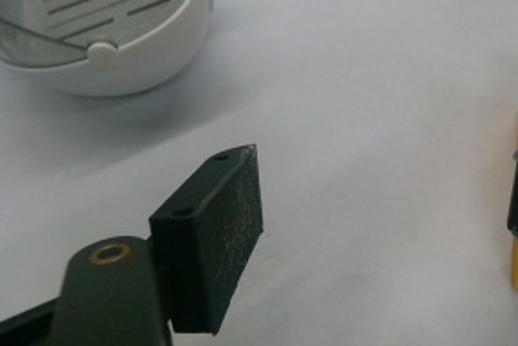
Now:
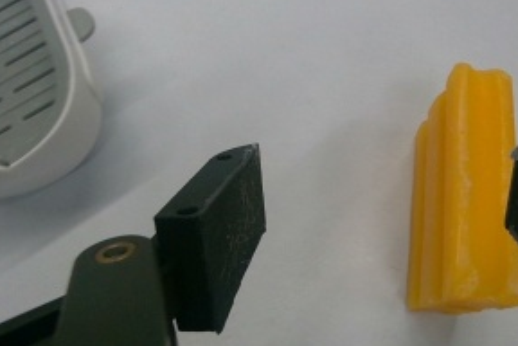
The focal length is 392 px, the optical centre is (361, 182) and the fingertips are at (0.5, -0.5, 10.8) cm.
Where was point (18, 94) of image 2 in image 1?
out of view
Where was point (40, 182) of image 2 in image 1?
[134, 84]
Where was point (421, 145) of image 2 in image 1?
out of view
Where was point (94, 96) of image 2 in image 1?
[209, 2]
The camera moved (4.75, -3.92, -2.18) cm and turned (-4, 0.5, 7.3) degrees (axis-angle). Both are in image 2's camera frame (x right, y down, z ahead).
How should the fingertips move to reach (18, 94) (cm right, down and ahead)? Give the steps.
In image 1: out of view, so can't triangulate
Depth by eye ≈ 18.1 cm
Right of the camera ≈ -16.0 cm
Down from the camera ≈ -4.1 cm
Offset = (right, down, depth) - fingertips = (-16.0, -4.1, 18.1) - (0.5, -0.5, 10.8) = (-16.5, -3.6, 7.3) cm
Between the fingers? no
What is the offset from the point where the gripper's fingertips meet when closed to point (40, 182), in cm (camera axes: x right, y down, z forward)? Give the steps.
In image 1: (134, 84)
Lens distortion: small
With the camera's turn undone = (134, 84) rotated by (4, -0.5, -7.3) degrees = (113, 85)
Parallax in y = 85 - 182 = -97 px
Pixels from centre = 85 - 182 = -97 px
Depth = (focal length × move down - pixels from centre × move ahead) / parallax = (392 × (-3.92) - (-97) × (-2.18)) / (-97) = (-1536.64 - 211.46) / (-97) = -1748.1 / (-97) = 18.0 cm
Right of the camera ≈ -14.9 cm
Down from the camera ≈ 0.0 cm
Offset = (right, down, depth) - fingertips = (-14.9, 0.0, 18.0) - (0.5, -0.5, 10.8) = (-15.4, 0.5, 7.2) cm
Between the fingers? no
